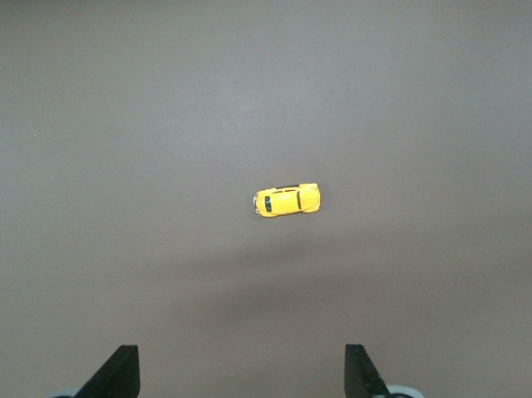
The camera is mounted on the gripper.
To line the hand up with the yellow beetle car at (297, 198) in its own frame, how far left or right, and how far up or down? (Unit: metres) right by 0.061, up by 0.062
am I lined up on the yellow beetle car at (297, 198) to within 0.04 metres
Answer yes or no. no
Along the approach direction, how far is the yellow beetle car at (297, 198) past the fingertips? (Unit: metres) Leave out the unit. 0.403
